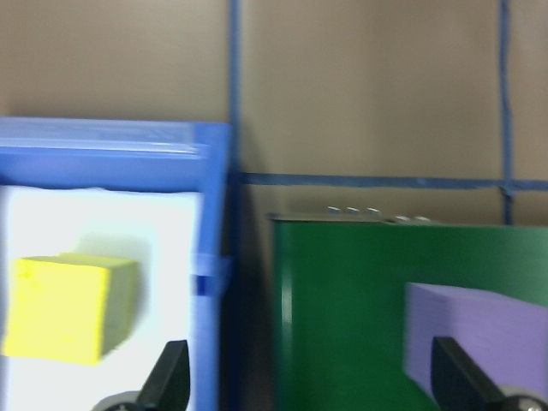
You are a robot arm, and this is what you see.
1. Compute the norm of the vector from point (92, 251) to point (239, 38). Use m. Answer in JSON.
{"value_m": 0.218}
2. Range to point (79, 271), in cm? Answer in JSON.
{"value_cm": 24.4}
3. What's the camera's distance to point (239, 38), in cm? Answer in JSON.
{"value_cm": 34.8}
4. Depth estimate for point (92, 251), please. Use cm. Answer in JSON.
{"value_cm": 30.9}
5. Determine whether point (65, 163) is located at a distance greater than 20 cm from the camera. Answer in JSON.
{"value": true}
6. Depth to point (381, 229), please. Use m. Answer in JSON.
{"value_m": 0.270}
